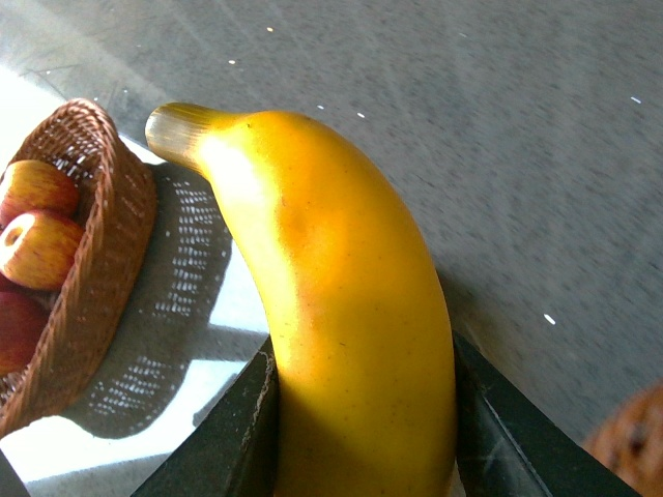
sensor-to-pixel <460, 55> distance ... 0.294 metres.
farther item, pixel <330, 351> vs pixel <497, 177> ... Pixel <497, 177>.
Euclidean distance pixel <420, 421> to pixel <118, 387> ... 0.373 metres.
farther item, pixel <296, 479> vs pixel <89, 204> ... Pixel <89, 204>.
